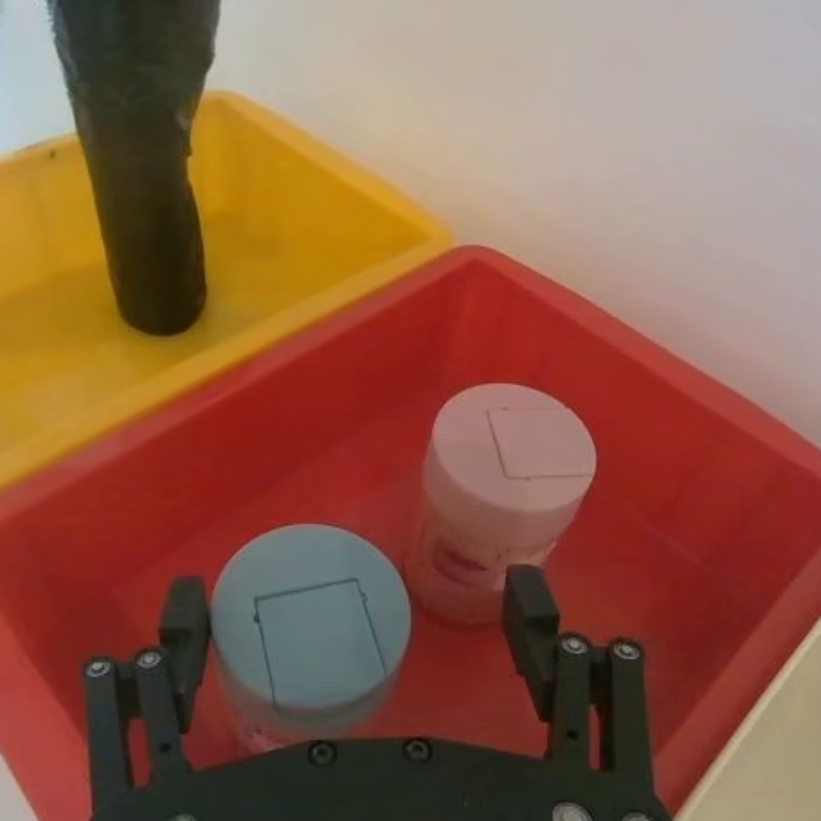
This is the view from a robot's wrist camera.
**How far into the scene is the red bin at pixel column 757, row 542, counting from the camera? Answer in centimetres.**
25 cm

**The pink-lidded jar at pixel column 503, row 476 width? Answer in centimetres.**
4 cm

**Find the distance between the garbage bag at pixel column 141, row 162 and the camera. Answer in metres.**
0.27 m

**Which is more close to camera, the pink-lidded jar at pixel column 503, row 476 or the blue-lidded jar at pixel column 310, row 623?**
the blue-lidded jar

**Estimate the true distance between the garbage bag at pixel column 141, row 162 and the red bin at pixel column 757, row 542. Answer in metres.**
0.27 m

